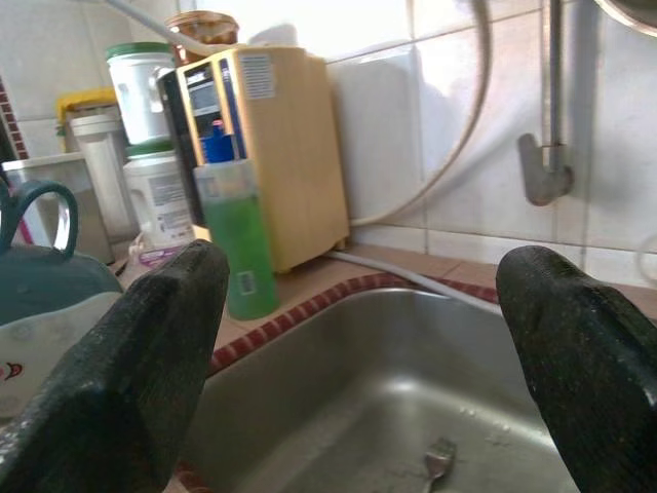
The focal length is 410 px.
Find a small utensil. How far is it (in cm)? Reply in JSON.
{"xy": [439, 460], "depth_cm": 43.7}
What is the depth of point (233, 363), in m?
0.402
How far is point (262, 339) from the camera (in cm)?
43.1
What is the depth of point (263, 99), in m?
0.484
